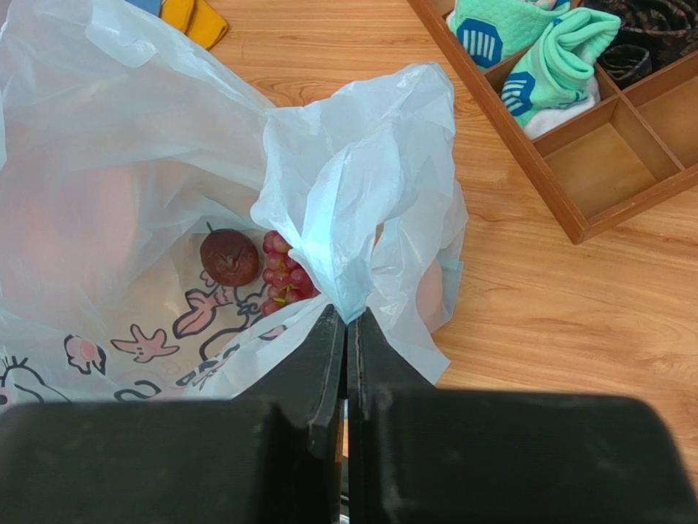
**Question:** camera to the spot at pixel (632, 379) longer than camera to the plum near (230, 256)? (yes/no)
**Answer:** no

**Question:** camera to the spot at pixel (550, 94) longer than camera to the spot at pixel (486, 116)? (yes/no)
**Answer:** no

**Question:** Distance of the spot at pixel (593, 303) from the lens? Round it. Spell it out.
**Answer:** sixteen inches

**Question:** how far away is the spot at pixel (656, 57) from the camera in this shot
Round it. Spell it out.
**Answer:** fifteen inches

